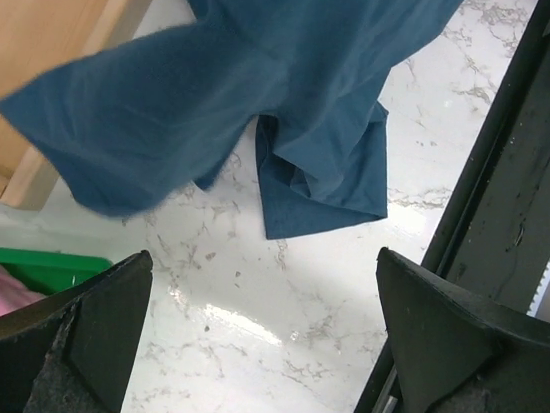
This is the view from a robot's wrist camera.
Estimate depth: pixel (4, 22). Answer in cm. 36.8 centimeters
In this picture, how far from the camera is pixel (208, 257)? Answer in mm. 402 millimeters
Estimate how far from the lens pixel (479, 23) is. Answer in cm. 47.5 centimeters
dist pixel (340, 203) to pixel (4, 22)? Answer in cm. 37.3 centimeters
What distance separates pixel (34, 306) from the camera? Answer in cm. 9.1 centimeters
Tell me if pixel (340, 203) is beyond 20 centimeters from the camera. yes
